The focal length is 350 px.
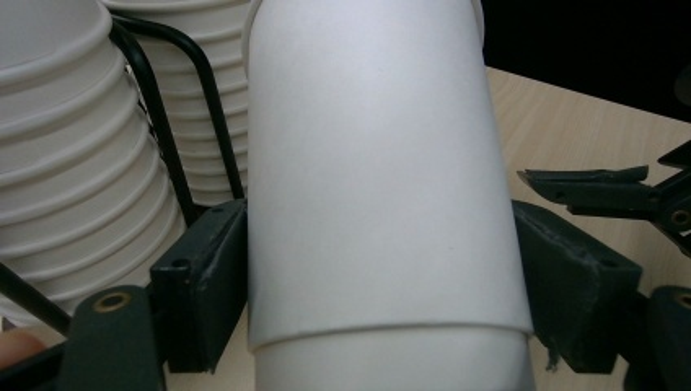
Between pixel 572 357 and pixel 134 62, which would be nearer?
pixel 572 357

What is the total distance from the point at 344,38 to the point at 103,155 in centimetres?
9.6

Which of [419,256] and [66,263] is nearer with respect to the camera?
[419,256]

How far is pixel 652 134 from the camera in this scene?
32.4 cm

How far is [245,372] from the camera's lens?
0.552ft

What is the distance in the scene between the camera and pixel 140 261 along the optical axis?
0.15m

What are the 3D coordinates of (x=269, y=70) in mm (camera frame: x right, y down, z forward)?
(-18, -29, 84)

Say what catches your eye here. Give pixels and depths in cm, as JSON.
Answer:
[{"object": "cup", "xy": [378, 180], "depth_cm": 6.8}]

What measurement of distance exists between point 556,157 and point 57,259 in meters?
0.34

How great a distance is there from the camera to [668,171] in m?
0.28

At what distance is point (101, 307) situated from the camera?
2.44 inches

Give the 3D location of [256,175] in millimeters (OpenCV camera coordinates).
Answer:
(-20, -4, 81)

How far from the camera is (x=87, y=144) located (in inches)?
4.45

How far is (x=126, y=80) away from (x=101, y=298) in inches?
3.80

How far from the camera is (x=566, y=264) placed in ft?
0.23

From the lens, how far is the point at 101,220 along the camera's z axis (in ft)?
0.41
